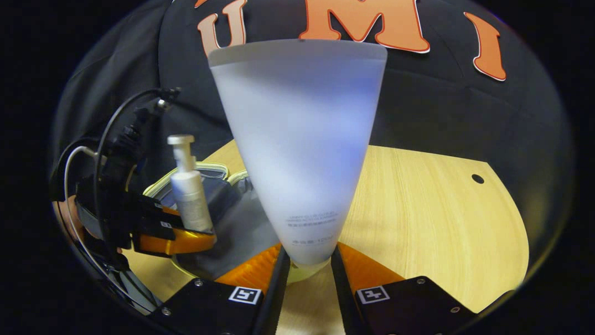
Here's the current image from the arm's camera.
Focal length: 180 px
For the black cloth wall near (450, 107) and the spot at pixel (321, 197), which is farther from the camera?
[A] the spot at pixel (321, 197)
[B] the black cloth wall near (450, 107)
B
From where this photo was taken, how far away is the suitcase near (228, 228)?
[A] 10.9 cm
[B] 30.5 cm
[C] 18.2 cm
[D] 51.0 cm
B
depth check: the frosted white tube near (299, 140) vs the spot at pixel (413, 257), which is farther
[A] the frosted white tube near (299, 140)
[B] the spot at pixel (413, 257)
B
